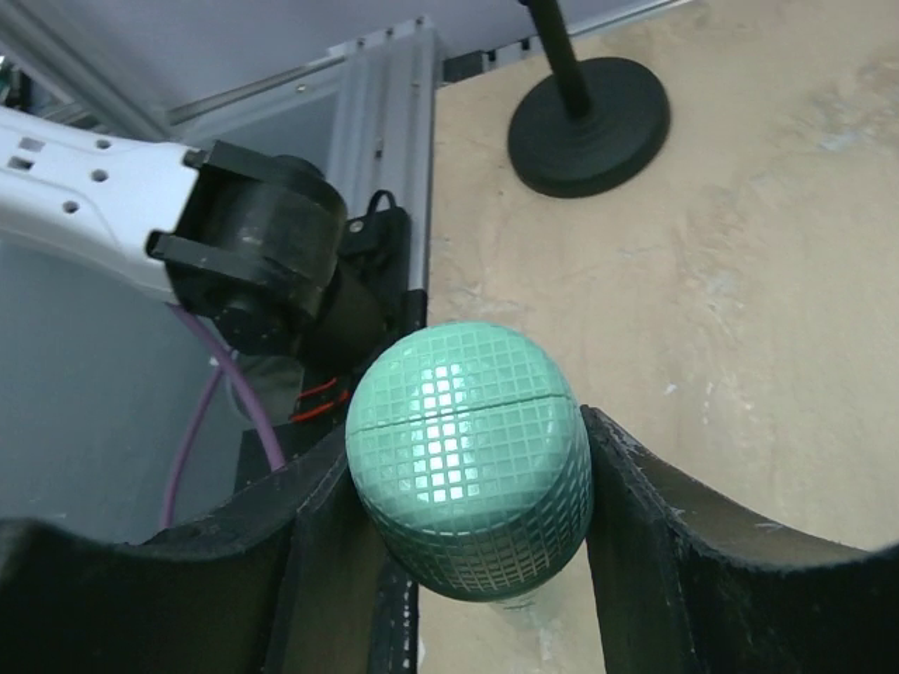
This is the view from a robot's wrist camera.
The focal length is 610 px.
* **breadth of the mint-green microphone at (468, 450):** 37 mm
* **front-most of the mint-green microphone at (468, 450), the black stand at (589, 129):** the mint-green microphone
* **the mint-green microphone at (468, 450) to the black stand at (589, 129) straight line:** 345 mm
